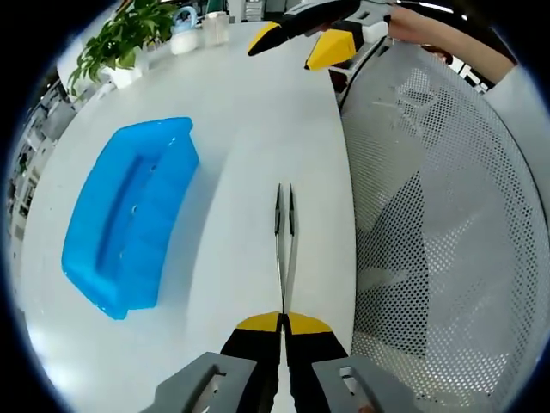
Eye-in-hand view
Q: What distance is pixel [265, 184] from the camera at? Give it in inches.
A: 6.6 inches.
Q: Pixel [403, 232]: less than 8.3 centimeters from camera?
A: No.
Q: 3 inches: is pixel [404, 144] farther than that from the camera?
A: Yes.
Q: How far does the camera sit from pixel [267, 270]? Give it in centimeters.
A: 14.1 centimeters.
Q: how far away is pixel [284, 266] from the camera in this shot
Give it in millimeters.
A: 143 millimeters.
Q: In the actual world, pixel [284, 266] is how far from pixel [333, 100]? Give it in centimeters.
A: 25.8 centimeters.
